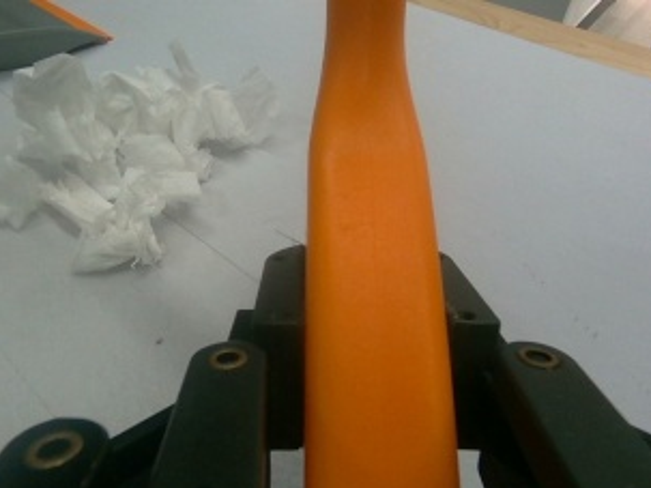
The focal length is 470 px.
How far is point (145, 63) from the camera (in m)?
0.337
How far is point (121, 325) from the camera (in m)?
0.194
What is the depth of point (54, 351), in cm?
18.7
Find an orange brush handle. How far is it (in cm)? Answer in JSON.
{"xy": [379, 383], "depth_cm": 7.0}
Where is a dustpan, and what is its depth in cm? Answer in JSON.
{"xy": [44, 31], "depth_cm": 33.2}
